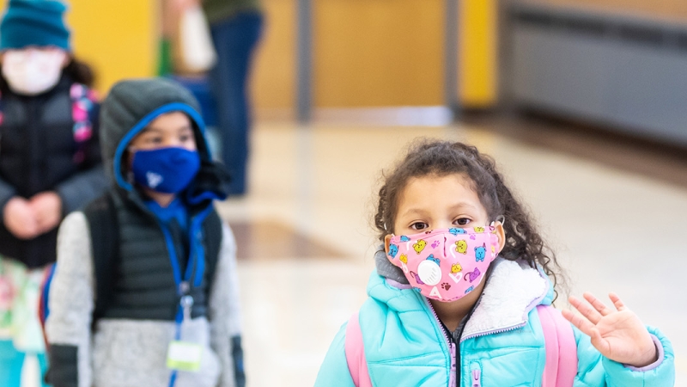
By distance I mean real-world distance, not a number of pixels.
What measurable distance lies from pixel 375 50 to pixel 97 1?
10589 mm

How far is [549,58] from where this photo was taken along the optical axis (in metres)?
23.3

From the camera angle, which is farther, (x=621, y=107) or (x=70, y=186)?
(x=621, y=107)

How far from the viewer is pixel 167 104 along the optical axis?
17.5 feet

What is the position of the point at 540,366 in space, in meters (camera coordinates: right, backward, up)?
(0.34, -3.66, -0.30)

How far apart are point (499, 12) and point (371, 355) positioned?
853 inches

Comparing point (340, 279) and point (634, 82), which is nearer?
point (340, 279)

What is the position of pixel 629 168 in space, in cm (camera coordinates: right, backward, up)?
(247, -1817, 21)

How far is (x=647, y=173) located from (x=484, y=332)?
46.7ft

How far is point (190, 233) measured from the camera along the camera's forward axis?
5.36 m

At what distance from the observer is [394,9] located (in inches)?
989

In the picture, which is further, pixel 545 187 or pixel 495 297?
pixel 545 187

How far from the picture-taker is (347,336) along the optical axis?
378cm

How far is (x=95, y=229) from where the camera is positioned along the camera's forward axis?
5.16 m

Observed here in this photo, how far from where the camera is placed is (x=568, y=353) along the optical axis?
146 inches

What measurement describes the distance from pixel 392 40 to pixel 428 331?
71.4 feet

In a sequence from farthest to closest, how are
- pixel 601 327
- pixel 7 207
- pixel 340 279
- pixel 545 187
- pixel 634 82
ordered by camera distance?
pixel 634 82
pixel 545 187
pixel 340 279
pixel 7 207
pixel 601 327

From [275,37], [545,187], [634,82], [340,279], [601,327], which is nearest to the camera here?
[601,327]

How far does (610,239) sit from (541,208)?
1.66 metres

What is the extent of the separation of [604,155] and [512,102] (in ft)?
18.9

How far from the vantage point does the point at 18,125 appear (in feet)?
21.4

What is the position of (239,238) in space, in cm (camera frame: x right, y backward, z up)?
(-65, -1317, -28)

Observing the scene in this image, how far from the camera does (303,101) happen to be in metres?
24.8
